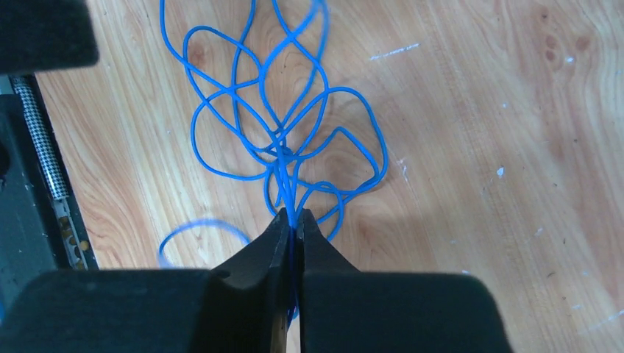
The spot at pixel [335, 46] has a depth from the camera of 15.1 cm.
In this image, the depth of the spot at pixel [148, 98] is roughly 18.2 cm.
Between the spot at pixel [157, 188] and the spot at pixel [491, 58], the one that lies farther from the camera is the spot at pixel [157, 188].
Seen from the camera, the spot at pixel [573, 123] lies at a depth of 12.7 cm.
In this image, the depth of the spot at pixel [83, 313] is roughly 3.1 cm.
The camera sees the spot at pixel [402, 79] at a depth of 14.4 cm.
